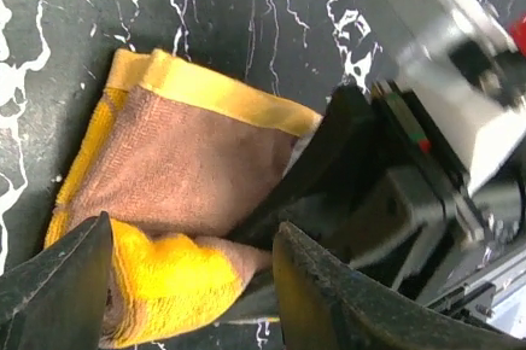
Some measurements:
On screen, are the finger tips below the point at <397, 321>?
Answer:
No
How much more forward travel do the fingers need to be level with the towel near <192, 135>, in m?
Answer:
0.068 m
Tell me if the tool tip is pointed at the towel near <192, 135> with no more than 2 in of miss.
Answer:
Yes
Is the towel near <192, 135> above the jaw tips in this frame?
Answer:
Yes
